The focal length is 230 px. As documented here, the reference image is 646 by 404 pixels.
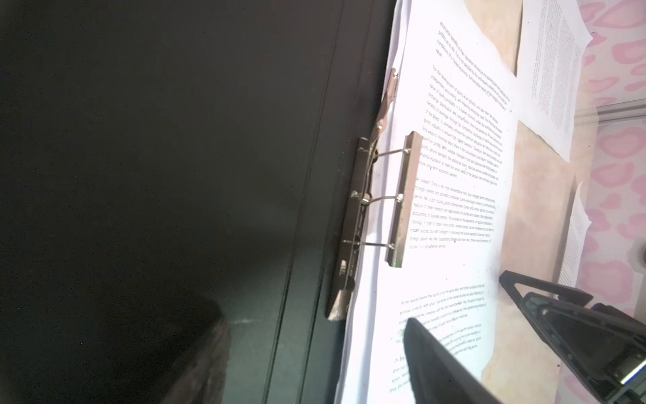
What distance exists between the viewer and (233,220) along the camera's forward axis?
9.5 cm

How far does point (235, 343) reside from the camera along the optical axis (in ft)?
0.323

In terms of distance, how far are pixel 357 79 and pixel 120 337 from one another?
0.487ft

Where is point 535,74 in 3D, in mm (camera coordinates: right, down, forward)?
(278, -149, 287)

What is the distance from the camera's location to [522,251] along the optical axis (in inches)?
11.97

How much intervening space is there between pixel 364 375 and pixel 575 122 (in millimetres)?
582

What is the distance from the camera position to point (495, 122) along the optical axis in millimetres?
228

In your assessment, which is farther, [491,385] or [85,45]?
[491,385]

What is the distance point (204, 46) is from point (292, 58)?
1.47 inches

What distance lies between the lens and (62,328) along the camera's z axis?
0.226 ft

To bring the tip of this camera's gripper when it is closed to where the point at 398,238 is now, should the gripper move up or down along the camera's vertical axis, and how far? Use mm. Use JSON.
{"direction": "up", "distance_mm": 32}

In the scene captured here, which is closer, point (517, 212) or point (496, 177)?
point (496, 177)

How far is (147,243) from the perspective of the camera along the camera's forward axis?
0.260ft

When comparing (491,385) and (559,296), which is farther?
(491,385)

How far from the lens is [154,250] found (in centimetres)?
8.1

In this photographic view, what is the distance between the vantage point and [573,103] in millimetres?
403

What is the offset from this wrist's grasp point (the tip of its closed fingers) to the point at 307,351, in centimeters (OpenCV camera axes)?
(-0.5, 2.4, 2.6)

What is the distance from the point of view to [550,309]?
0.203 meters

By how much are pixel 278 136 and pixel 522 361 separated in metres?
0.472

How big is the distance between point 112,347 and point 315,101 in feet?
0.395

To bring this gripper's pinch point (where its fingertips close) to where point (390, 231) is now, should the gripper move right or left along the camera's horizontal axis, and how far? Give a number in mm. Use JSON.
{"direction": "right", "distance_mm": 39}

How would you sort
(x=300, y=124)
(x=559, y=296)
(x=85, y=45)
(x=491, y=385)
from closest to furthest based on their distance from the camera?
(x=85, y=45) < (x=300, y=124) < (x=559, y=296) < (x=491, y=385)

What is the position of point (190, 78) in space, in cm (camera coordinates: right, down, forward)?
(-4.7, -4.2, 8.3)

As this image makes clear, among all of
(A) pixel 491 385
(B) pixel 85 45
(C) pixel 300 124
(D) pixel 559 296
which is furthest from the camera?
(A) pixel 491 385

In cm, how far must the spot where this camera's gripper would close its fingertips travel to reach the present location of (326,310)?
3.3

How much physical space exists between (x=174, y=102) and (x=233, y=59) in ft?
0.093

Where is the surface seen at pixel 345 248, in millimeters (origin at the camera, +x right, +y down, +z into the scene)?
(16, 25, 127)
